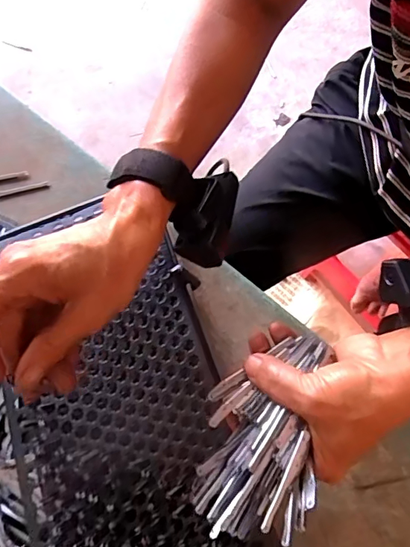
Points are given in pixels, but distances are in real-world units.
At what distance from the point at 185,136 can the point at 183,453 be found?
220 millimetres

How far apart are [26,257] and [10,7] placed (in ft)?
4.474

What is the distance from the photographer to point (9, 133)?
1.657 ft

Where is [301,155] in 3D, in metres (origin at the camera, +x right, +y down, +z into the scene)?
(0.110, -0.134, 0.488)

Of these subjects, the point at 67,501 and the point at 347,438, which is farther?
the point at 67,501

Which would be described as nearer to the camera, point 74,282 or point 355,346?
point 74,282

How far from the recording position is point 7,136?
0.505 meters

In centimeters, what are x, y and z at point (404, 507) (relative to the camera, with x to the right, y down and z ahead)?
(15.7, 17.5, 38.2)

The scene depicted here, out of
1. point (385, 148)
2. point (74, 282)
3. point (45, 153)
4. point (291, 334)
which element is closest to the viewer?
point (74, 282)

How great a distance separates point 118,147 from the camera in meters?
1.145

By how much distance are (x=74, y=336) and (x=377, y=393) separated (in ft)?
0.578

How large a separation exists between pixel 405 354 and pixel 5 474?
0.329 metres

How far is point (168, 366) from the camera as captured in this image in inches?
14.27

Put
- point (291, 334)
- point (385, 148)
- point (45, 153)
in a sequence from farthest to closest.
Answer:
point (45, 153) → point (385, 148) → point (291, 334)

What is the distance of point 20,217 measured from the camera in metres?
0.478

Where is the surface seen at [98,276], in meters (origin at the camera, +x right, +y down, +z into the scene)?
(-0.059, -0.001, 0.275)

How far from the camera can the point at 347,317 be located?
37.69 inches

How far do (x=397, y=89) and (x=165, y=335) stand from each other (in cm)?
25.8

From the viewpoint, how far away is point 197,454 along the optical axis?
1.139ft

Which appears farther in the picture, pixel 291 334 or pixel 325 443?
pixel 291 334

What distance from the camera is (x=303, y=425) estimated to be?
0.969ft

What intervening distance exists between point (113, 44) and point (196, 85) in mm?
1045

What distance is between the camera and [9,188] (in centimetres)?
48.9
